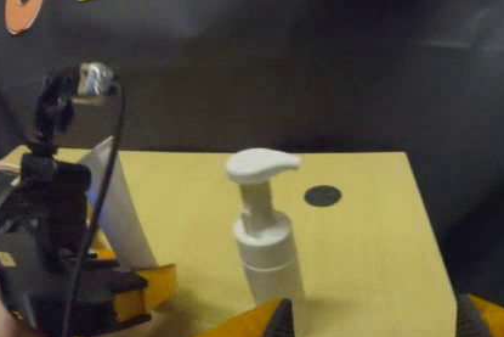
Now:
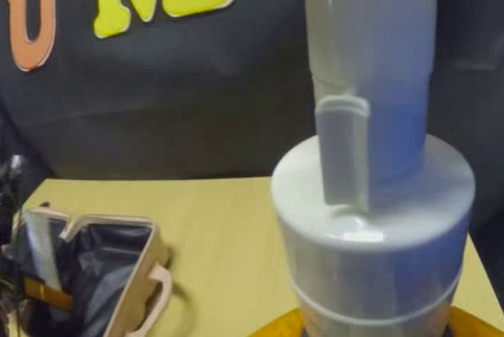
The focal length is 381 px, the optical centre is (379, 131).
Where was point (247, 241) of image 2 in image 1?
[178, 209]
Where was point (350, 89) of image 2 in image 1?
moved
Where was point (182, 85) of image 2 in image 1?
[145, 49]
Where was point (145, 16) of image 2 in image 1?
out of view
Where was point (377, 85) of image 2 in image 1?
moved
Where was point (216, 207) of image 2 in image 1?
[160, 176]
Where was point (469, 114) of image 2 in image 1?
[441, 94]
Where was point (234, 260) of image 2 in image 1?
[160, 226]
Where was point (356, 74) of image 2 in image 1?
moved
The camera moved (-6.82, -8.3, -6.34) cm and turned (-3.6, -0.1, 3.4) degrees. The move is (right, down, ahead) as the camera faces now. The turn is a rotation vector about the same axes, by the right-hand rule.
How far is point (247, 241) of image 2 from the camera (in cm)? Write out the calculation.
In image 1: (178, 209)
Lens distortion: too large to triangulate
Depth ~ 53.9 cm
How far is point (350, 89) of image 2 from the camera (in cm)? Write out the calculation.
In image 1: it moved, so can't triangulate
Depth ~ 6.7 cm
